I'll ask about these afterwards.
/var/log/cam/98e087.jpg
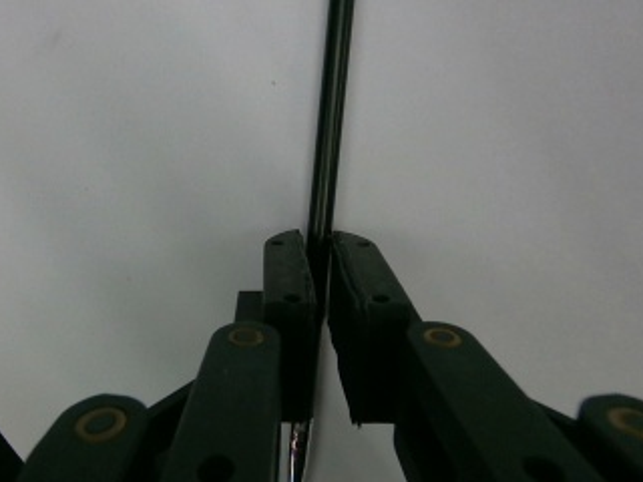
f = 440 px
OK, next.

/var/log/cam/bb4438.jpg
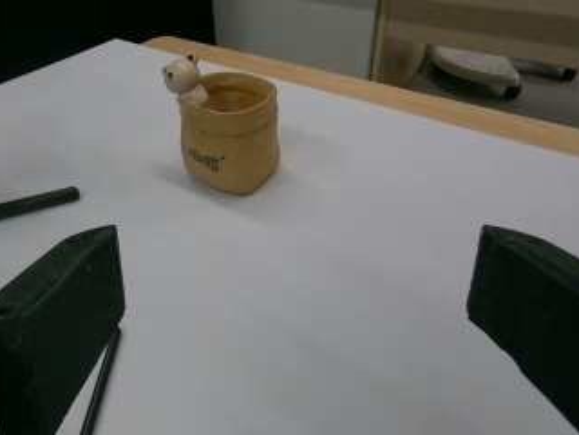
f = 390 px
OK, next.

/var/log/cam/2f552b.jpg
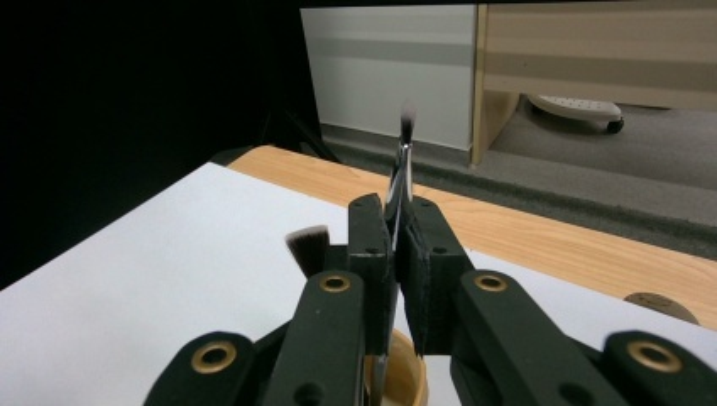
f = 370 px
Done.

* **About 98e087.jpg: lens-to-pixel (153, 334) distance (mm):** 108
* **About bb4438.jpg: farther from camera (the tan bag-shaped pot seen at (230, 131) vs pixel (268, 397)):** tan bag-shaped pot seen at (230, 131)
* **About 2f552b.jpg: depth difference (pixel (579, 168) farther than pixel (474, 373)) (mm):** 1359
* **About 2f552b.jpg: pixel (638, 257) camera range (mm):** 331
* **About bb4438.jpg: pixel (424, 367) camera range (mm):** 219
